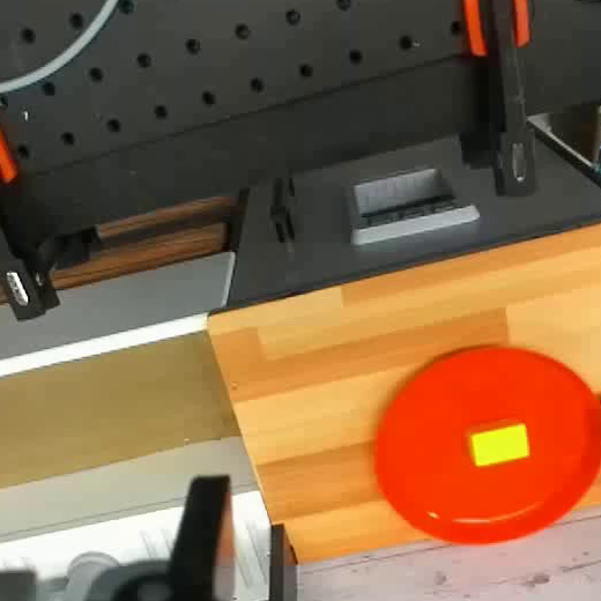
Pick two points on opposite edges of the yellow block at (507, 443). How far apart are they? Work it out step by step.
Actual span ≈ 4.6 cm
Endpoints: (472, 451), (527, 439)
Span in pixels = √((527 − 472)² + (451 − 439)²) = 56 px
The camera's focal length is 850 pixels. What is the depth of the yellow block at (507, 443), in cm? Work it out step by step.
Distance = focal length × actual span ÷ span in pixels = 850 × 4.6 ÷ 56 = 69.8 cm
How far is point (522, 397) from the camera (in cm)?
67.4
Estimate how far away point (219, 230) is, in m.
0.981
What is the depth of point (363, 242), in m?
0.734
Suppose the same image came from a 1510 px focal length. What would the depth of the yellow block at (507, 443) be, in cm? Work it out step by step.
Distance = focal length × actual span ÷ span in pixels = 1510 × 4.6 ÷ 56 = 124.0 cm
